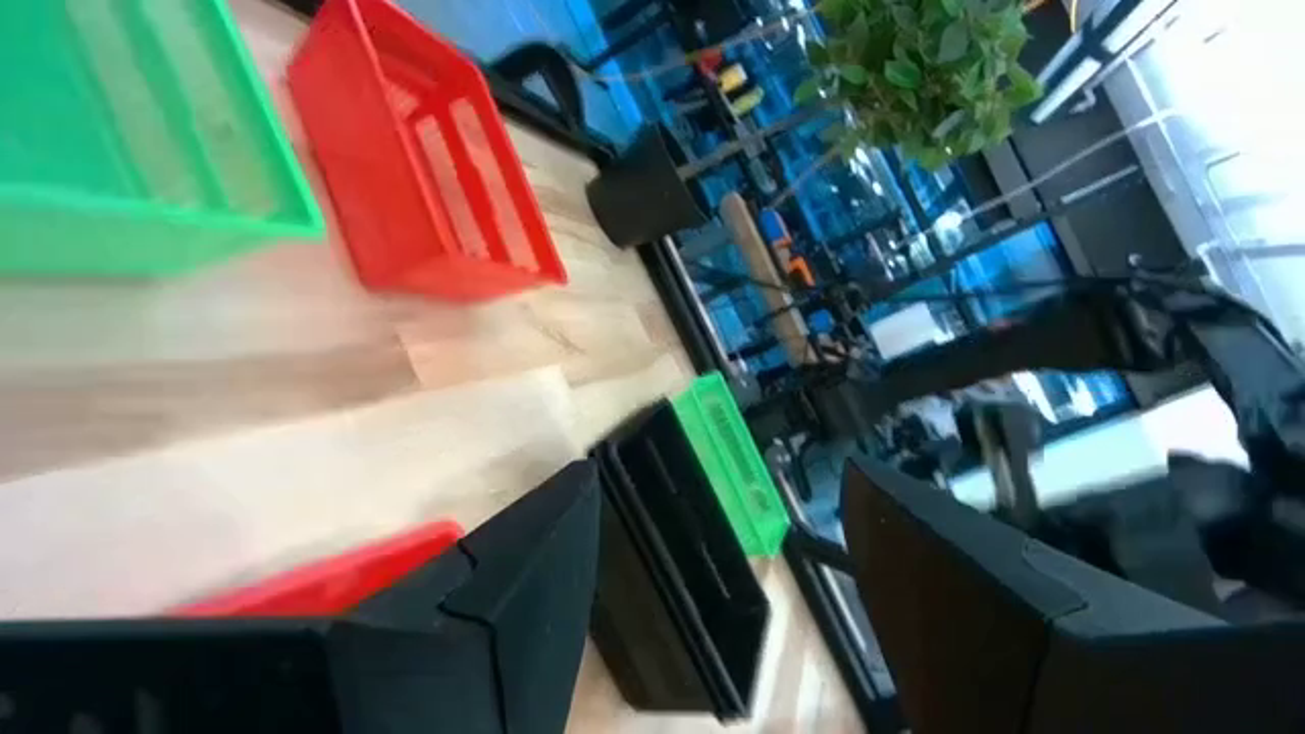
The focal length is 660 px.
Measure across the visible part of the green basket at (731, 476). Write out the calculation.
True size ≈ 16.7 cm
Edges: (693, 383), (776, 554)
Apparent size = √((776 - 693)² + (554 - 383)²) = 190 px
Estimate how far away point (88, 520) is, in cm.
17.5
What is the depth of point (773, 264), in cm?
224.1
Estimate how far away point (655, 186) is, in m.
0.661
